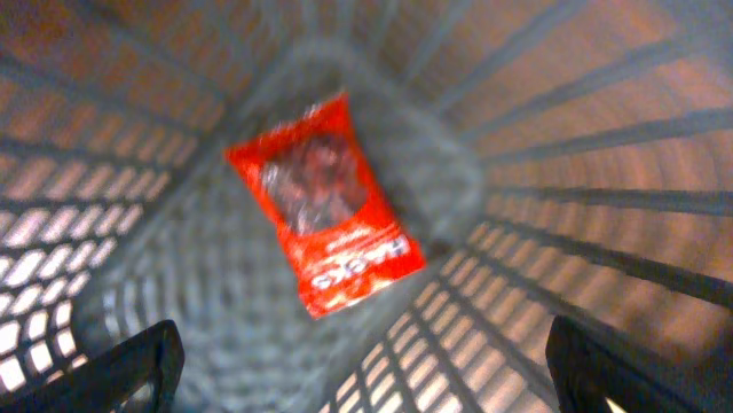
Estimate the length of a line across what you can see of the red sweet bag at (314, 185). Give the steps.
Actual size ≈ 16.3 cm
Endpoints: (284, 124), (368, 295)
Size in the image = sqrt((368 - 284)^2 + (295 - 124)^2) = 191 px
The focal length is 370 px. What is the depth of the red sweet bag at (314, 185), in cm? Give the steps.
Distance from the camera = focal length * actual size / size in the image = 370 * 16.3 / 191 = 31.6 cm
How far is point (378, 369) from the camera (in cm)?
30.7
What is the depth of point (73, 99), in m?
0.174
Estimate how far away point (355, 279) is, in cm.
31.7
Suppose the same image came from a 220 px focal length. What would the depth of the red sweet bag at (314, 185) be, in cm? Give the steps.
Distance from the camera = focal length * actual size / size in the image = 220 * 16.3 / 191 = 18.8 cm
